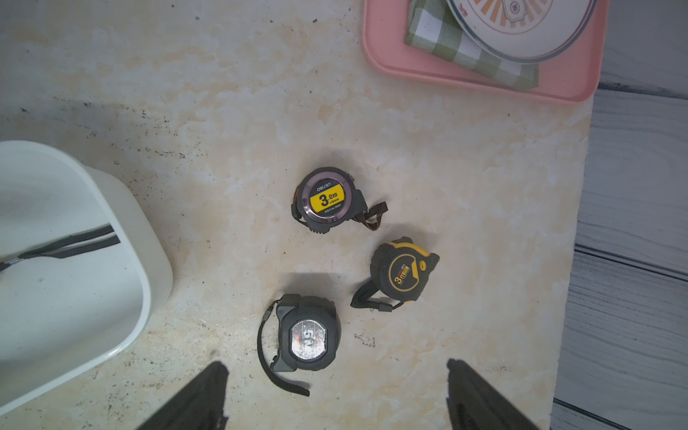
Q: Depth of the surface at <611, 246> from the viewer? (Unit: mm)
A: 315 millimeters.
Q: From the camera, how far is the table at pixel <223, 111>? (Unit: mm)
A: 248 millimeters.
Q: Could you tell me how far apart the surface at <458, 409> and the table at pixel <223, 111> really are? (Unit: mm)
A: 286 millimeters.
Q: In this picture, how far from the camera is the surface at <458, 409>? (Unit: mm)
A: 81 millimeters.
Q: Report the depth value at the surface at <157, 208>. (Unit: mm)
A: 246 millimeters.
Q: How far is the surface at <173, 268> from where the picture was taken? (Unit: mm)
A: 253 millimeters.
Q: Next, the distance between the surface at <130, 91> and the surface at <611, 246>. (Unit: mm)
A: 583 millimeters.
